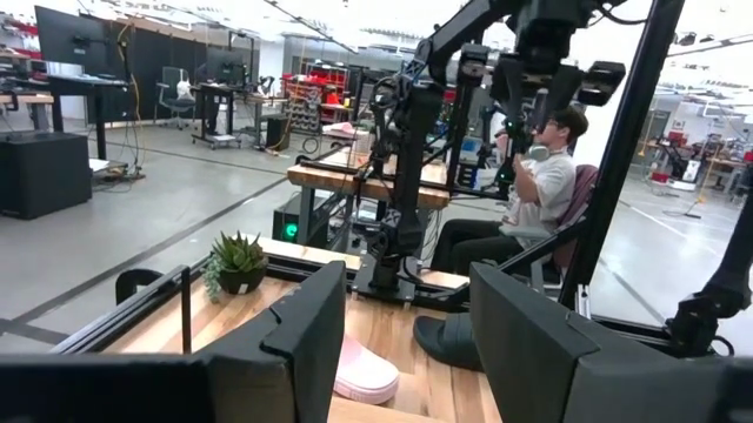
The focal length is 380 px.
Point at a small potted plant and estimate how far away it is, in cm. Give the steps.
Pixel: (237, 266)
Endpoints: (204, 271), (264, 254)
Span in pixels = √((264 − 204)² + (271 − 254)²) = 62 px
Actual span ≈ 11.9 cm
Depth = focal length × actual span ÷ span in pixels = 380 × 11.9 ÷ 62 = 72.9 cm
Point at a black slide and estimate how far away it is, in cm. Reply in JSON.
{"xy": [445, 340], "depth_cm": 63.6}
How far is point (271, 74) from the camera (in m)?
5.34
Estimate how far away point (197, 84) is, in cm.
520.5
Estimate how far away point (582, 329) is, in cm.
6.7
